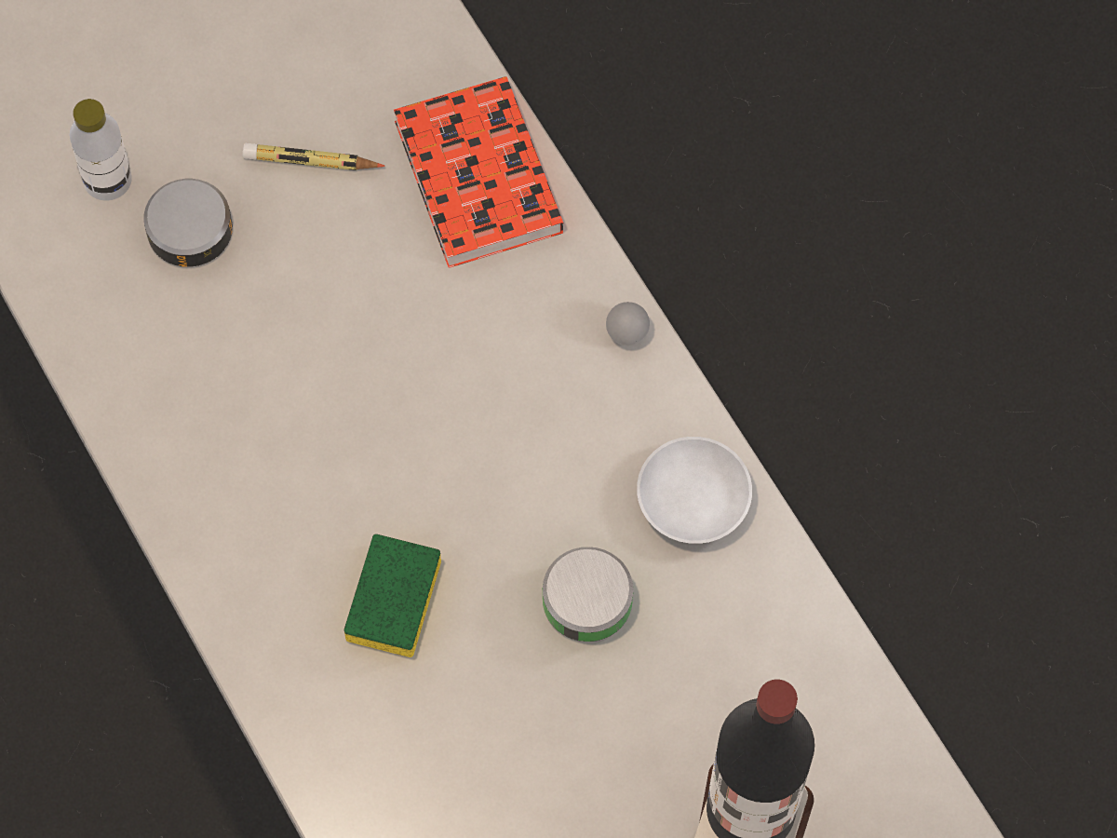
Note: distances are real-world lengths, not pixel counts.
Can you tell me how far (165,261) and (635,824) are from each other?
733 millimetres

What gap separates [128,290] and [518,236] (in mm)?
389

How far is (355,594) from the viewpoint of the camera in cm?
273.6

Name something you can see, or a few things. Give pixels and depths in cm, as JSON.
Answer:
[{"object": "bowl", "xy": [694, 490], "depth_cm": 280.5}, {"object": "bottle", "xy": [760, 765], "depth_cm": 228.2}]

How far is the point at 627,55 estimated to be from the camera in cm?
376.0

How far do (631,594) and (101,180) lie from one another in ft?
2.210

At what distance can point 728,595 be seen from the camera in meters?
2.767

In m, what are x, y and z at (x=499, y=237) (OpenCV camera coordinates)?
(-0.058, -0.179, 2.889)

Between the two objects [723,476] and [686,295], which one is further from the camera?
[686,295]

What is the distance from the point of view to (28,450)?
353.5cm

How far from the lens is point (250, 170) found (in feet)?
9.662

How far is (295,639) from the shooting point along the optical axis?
2.747 m

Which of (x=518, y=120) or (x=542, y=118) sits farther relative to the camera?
(x=542, y=118)

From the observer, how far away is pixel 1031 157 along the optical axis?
370.4cm

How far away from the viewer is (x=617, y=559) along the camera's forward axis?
274.6 centimetres

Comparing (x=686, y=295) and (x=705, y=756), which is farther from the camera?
(x=686, y=295)

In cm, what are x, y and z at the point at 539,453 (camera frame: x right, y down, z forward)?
(-1.8, 3.4, 282.4)

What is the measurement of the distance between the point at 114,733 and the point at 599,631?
0.886m
